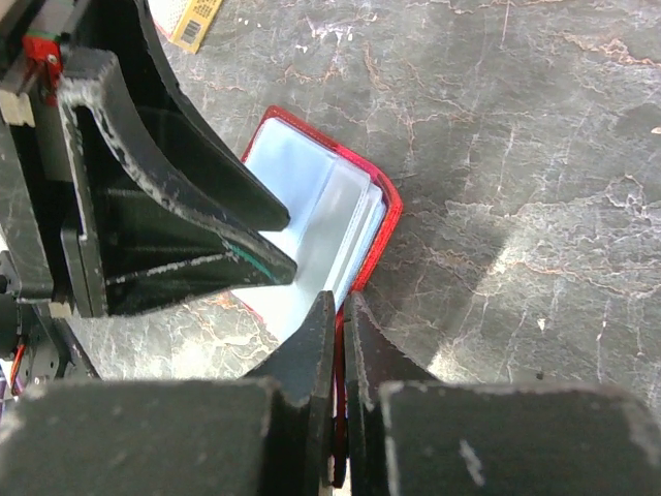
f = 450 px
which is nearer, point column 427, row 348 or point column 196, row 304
Point column 427, row 348 is in front.
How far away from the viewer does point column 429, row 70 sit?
Point column 429, row 70 sits about 19.8 cm away.
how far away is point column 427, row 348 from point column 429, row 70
That's roughly 12.3 cm.
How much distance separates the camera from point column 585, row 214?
I'd estimate 15.4 cm.
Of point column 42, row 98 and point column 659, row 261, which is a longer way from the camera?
Point column 659, row 261, by depth.
